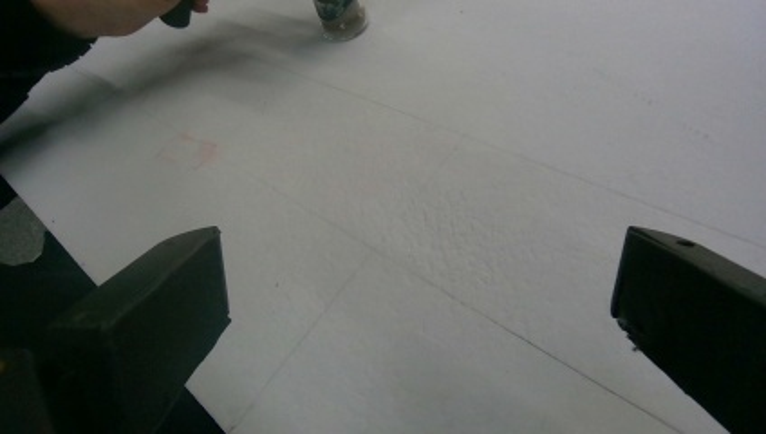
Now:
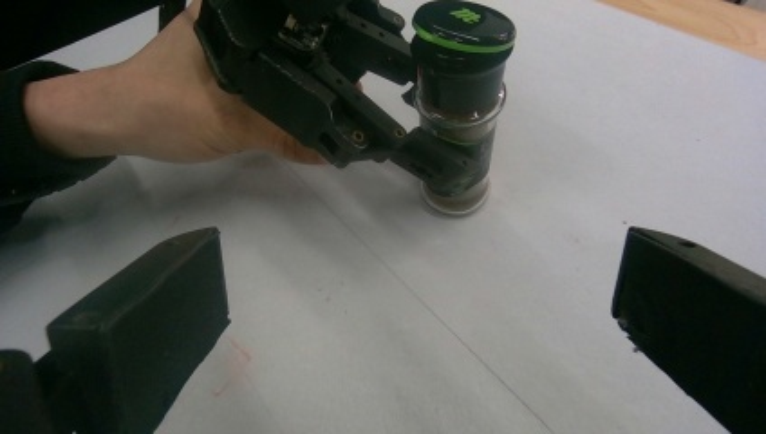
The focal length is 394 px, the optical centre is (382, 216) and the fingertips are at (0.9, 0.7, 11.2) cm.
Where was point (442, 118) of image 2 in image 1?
out of view
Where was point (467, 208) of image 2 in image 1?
[354, 29]
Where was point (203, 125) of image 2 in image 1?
out of view
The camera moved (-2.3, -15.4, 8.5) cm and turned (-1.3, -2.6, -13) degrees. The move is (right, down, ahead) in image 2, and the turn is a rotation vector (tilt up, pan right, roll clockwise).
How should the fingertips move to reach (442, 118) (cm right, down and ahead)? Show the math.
In image 1: out of view, so can't triangulate
Estimated depth ~ 17.1 cm
Right of the camera = (x - centre x) * depth / focal length = (442 - 382) * 17.1 / 394 = 2.6 cm
Down from the camera = (y - centre y) * depth / focal length = (118 - 216) * 17.1 / 394 = -4.3 cm
From the fingertips = (right, down, depth) - fingertips = (2.6, -4.3, 17.1) - (0.9, 0.7, 11.2) = (1.7, -5.0, 5.9) cm
Is that point where the fingertips would close? no
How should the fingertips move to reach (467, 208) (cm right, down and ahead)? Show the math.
In image 1: (354, 29)
Lens distortion: small
Without the rotation = (354, 29) rotated by (1.3, 2.6, 13) degrees = (416, 18)
Shift in y = 18 - 208 = -190 px
Pixels from centre = 18 - 216 = -198 px
Depth = (focal length * move down - pixels from centre * move ahead) / shift = (394 * (-15.4) - (-198) * 8.5) / (-190) = (-6067.6 - (-1683)) / (-190) = -4384.6 / (-190) = 23.1 cm
Right of the camera = (x - centre x) * depth / focal length = (467 - 382) * 23.1 / 394 = 5.0 cm
Down from the camera = (y - centre y) * depth / focal length = (208 - 216) * 23.1 / 394 = -0.5 cm
From the fingertips = (right, down, depth) - fingertips = (5.0, -0.5, 23.1) - (0.9, 0.7, 11.2) = (4.1, -1.2, 11.9) cm
Is that point where the fingertips would close? no
